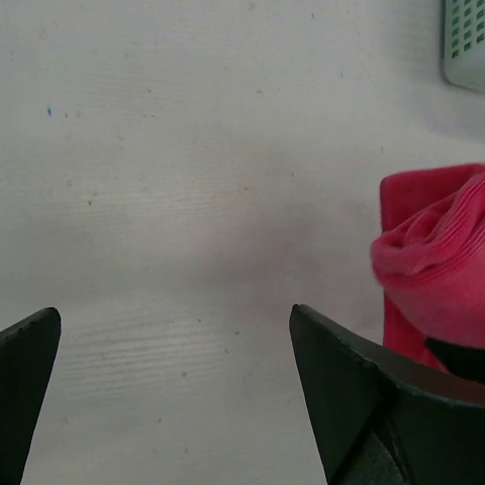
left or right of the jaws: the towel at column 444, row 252 right
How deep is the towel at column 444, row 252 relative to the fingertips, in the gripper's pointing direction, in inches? 1.3
